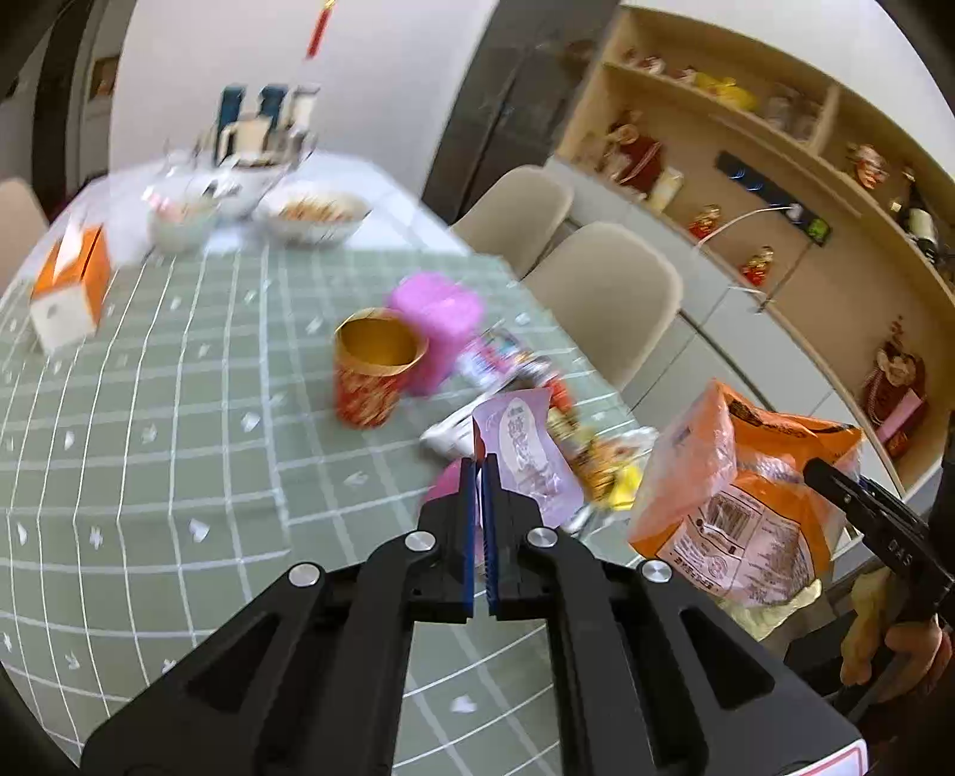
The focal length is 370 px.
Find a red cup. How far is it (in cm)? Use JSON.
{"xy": [373, 370], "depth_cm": 25.4}
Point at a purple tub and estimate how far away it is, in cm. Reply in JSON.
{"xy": [439, 329], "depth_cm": 30.0}
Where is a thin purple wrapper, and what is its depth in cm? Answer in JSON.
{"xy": [529, 454], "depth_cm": 15.4}
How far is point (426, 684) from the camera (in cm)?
17.8
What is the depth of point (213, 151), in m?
0.61
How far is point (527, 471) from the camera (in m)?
0.15
